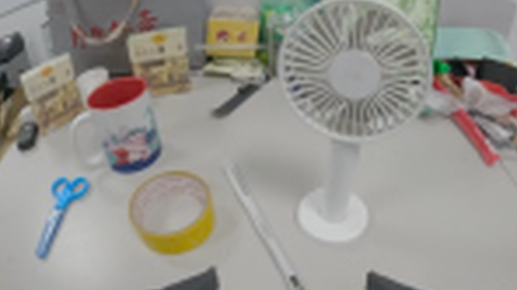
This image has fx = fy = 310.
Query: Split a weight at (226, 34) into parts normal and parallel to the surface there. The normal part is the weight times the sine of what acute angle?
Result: 4°
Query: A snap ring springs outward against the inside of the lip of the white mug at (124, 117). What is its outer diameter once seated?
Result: 7 cm
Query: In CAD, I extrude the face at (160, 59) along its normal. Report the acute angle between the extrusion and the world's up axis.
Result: 89°
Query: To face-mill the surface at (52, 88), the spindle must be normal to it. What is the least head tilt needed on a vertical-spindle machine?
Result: 89°
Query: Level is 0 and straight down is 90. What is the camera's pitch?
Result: 38°
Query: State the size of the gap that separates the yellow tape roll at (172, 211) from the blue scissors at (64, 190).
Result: 9 cm
